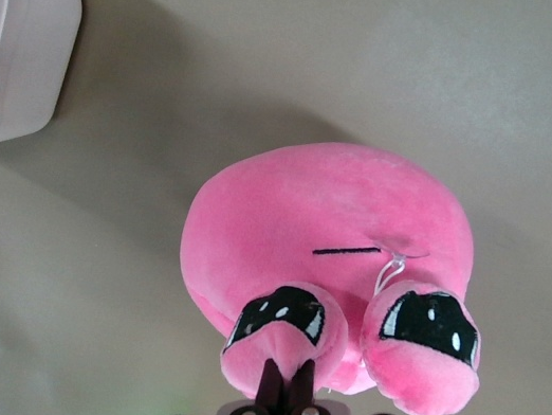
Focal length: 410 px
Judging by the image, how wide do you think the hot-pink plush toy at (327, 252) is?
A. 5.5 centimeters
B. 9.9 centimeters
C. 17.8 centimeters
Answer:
C. 17.8 centimeters
